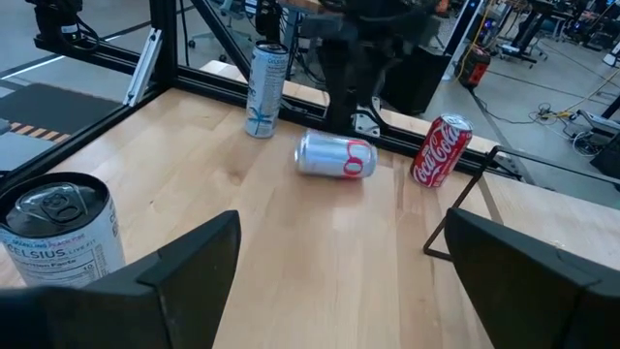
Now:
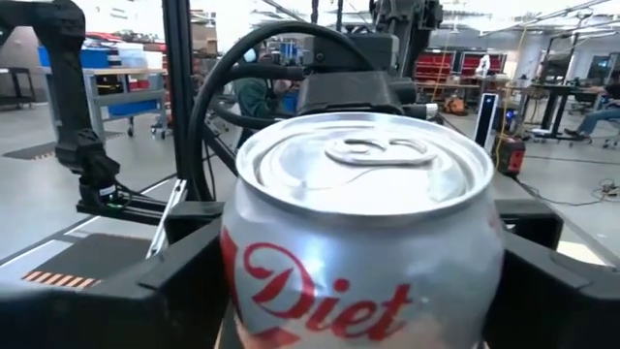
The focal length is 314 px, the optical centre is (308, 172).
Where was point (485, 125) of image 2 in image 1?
[461, 32]
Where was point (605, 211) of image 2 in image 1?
[533, 131]
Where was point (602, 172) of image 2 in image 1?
[544, 96]
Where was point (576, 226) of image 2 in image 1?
[505, 140]
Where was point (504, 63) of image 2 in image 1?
out of view
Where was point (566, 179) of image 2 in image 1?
[513, 99]
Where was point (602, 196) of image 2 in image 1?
[536, 118]
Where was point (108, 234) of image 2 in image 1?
[53, 86]
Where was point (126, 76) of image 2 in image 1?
out of view
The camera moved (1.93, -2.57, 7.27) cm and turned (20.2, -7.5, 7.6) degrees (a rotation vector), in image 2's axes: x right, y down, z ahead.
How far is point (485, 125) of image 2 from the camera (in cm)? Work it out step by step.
In image 1: (461, 32)
Lens distortion: small
With the camera's turn undone = (461, 32) rotated by (-20.2, 7.5, -7.6) degrees = (484, 125)
Parallax in x = 484 - 485 = -1 px, too small to triangulate
Depth by eye ~ 365.6 cm
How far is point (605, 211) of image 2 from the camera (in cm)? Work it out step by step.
In image 1: (533, 131)
Lens distortion: small
With the camera's turn undone = (533, 131) rotated by (-20.2, 7.5, -7.6) degrees = (601, 208)
Parallax in x = 601 - 605 = -4 px, too small to triangulate
Depth by eye ~ 284.6 cm
